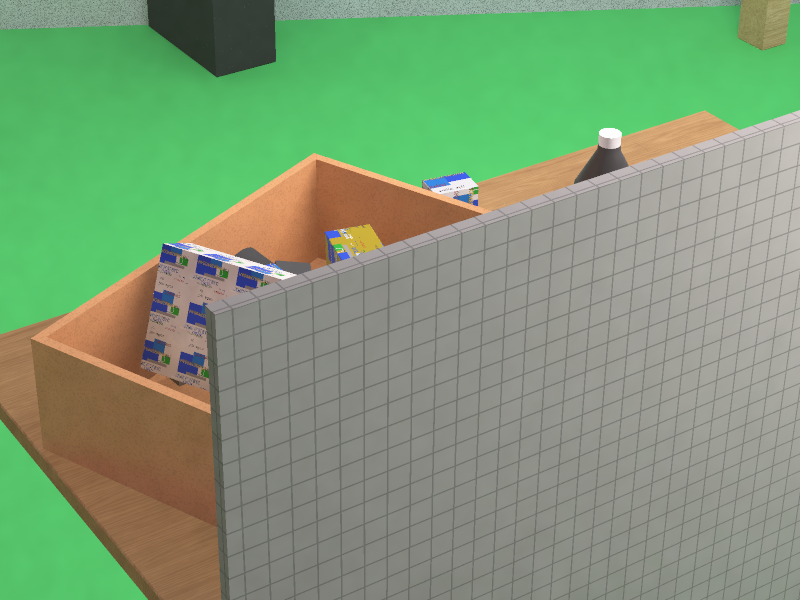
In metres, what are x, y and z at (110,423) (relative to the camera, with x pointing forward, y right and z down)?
(2.332, -0.357, 0.152)

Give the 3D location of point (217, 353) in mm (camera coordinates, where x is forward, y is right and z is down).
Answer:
(1810, -175, 51)

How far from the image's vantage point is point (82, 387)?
2.331 meters

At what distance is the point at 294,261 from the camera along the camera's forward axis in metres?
2.790

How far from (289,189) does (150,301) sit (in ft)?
1.027

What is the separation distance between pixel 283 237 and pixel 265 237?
4.7 cm

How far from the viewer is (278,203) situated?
106.51 inches

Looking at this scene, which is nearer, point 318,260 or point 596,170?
point 596,170

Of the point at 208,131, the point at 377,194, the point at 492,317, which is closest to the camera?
the point at 492,317

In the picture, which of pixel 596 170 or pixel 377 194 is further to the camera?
pixel 377 194

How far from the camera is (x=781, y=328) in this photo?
2301 mm

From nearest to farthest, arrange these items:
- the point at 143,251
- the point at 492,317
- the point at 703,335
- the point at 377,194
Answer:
the point at 492,317 < the point at 703,335 < the point at 377,194 < the point at 143,251

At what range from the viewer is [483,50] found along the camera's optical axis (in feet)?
18.653

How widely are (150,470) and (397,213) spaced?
1.944 ft

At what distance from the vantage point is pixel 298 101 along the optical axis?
5382mm

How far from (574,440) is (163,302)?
2.023 ft

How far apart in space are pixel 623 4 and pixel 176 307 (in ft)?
12.264

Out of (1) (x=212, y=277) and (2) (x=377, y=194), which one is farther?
(2) (x=377, y=194)

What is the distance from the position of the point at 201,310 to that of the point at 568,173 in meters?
0.856

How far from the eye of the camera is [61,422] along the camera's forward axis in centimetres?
238.8

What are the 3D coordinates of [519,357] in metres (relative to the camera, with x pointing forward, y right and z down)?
(2.056, 0.130, 0.063)

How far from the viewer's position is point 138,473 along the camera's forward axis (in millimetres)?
2345

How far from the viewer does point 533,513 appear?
2.193m
